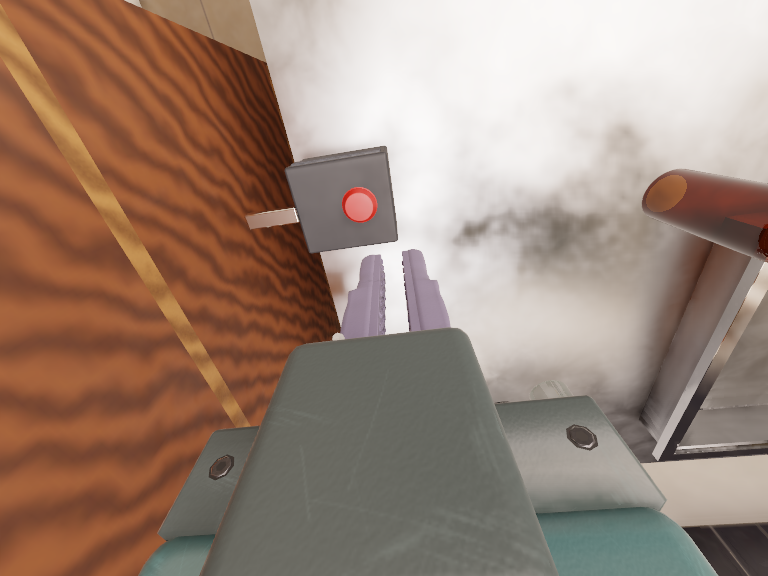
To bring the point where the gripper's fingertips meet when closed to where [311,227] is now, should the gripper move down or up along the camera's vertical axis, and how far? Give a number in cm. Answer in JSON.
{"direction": "up", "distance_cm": 5.1}

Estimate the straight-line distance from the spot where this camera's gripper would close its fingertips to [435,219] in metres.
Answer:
0.235

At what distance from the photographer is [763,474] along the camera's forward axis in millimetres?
983

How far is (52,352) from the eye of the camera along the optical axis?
0.185 meters

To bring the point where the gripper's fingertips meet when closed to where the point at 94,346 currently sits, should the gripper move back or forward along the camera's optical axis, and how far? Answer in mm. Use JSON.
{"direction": "forward", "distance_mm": 42}

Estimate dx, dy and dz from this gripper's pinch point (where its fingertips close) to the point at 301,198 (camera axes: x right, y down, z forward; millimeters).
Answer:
(-88, -77, 129)

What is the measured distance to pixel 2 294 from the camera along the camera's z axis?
0.545ft

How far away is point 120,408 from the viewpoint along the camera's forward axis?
223 mm

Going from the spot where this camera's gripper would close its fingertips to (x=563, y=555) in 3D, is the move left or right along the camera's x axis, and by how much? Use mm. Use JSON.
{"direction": "right", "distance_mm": 18}

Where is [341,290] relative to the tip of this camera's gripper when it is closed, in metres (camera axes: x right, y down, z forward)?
(-0.068, 0.016, 0.269)

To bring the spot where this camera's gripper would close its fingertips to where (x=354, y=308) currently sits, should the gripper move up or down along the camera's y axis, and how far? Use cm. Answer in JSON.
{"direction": "down", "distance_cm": 2.1}

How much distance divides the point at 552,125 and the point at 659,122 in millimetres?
116

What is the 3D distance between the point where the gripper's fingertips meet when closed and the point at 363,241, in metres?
0.158

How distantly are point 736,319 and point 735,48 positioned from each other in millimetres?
297

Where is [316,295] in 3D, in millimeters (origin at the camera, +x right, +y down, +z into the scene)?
(-164, 18, 720)

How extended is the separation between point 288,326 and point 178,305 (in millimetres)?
254

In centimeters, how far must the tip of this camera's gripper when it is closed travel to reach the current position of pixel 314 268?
59.0

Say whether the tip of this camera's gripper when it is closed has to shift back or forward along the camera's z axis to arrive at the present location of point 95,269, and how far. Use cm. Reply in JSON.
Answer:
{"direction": "forward", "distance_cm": 4.9}

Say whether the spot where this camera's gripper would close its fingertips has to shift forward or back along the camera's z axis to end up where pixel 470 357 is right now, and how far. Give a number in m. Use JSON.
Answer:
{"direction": "back", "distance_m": 0.124}

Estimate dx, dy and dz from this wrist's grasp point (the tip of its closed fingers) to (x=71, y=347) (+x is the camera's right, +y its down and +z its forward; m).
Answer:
(-0.212, 0.052, 0.028)
